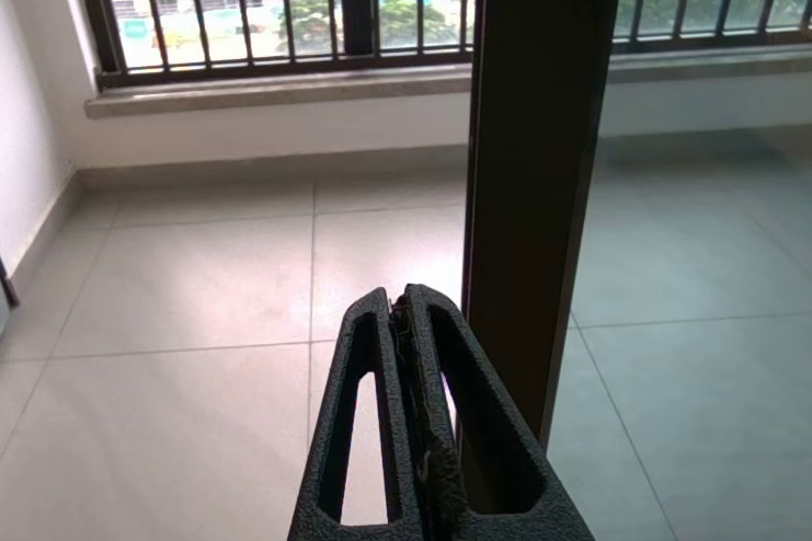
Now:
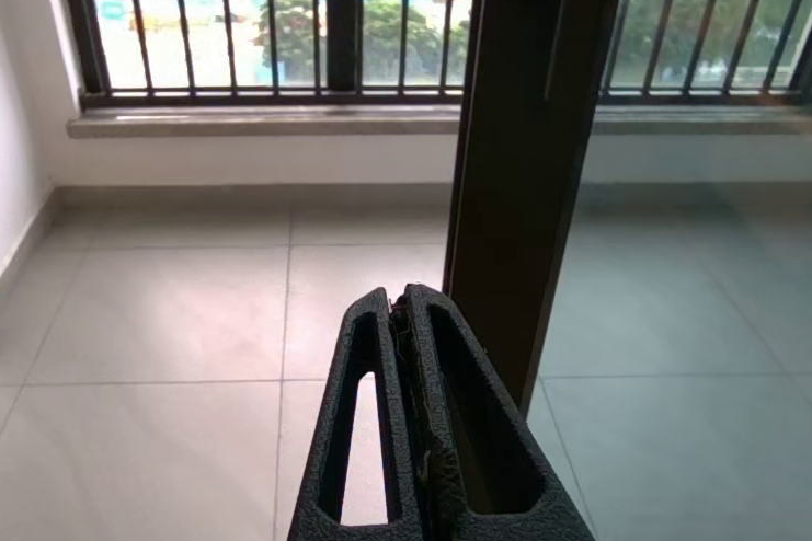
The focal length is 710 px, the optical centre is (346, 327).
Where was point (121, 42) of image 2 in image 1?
[134, 21]
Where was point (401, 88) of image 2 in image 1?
[420, 48]
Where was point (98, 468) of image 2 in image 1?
[125, 434]
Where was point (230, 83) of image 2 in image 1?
[246, 55]
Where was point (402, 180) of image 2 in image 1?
[426, 143]
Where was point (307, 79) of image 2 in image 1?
[324, 45]
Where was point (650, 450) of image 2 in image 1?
[700, 395]
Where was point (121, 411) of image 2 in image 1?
[147, 378]
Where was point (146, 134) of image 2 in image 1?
[164, 110]
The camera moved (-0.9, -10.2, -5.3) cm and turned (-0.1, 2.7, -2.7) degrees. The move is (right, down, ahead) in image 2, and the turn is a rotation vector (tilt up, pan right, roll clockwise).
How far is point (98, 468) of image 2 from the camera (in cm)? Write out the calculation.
Same point in image 1: (125, 434)
Lens distortion: small
Corrected for the turn = (125, 434) rotated by (0.1, -2.7, 2.7) degrees = (83, 423)
Parallax in y = 423 − 468 = -45 px
Pixels from centre = 423 − 327 = 96 px
Depth = (focal length × move down − pixels from centre × move ahead) / parallax = (710 × (-10.2) − 96 × (-5.3)) / (-45) = (-7242 − (-508.8)) / (-45) = -6733.2 / (-45) = 149.6 cm
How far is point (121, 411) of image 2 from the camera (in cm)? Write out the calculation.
Same point in image 1: (147, 378)
Lens distortion: small
Corrected for the turn = (147, 378) rotated by (0.1, -2.7, 2.7) degrees = (108, 367)
Parallax in y = 367 − 411 = -44 px
Pixels from centre = 367 − 327 = 40 px
Depth = (focal length × move down − pixels from centre × move ahead) / parallax = (710 × (-10.2) − 40 × (-5.3)) / (-44) = (-7242 − (-212)) / (-44) = -7030 / (-44) = 159.8 cm
